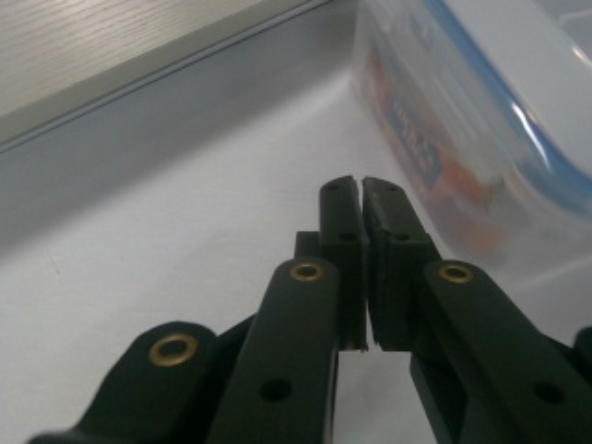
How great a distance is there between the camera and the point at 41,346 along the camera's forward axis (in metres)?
0.127

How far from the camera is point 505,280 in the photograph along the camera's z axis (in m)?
0.135

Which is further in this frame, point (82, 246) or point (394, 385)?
point (82, 246)

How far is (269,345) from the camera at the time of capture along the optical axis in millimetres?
61

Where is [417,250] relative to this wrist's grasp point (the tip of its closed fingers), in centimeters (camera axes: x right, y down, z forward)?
(0.6, 0.4, -2.7)

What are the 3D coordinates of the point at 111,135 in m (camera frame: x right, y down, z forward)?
(-0.071, -0.034, 0.163)

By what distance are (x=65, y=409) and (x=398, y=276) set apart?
0.102m

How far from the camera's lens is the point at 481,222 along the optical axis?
13.7 centimetres

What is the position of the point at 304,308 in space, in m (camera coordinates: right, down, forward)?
(0.002, 0.015, 0.069)

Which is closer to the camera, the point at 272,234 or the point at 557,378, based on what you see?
the point at 557,378

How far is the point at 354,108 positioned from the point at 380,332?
0.112m

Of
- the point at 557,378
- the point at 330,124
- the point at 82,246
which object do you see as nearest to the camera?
the point at 557,378

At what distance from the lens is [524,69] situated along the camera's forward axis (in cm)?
17.5

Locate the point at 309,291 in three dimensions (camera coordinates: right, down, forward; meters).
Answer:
(0.003, 0.013, 0.073)

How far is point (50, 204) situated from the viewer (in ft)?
0.490

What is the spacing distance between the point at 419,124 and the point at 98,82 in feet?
0.412

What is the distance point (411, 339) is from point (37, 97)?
6.00 inches

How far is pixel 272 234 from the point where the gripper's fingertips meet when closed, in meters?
0.044

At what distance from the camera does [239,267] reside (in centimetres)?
13.8

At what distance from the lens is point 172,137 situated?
0.163m

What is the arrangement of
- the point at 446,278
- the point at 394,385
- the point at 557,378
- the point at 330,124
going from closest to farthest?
the point at 557,378 < the point at 446,278 < the point at 394,385 < the point at 330,124

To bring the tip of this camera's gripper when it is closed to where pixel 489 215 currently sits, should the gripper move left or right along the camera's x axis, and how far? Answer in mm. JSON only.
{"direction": "right", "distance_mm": 49}

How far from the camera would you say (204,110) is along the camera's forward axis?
170 millimetres

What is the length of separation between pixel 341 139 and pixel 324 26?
6.9 centimetres

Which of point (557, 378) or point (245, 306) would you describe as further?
point (245, 306)

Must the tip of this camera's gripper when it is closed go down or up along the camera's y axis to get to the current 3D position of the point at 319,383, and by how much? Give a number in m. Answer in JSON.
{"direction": "down", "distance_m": 0.019}
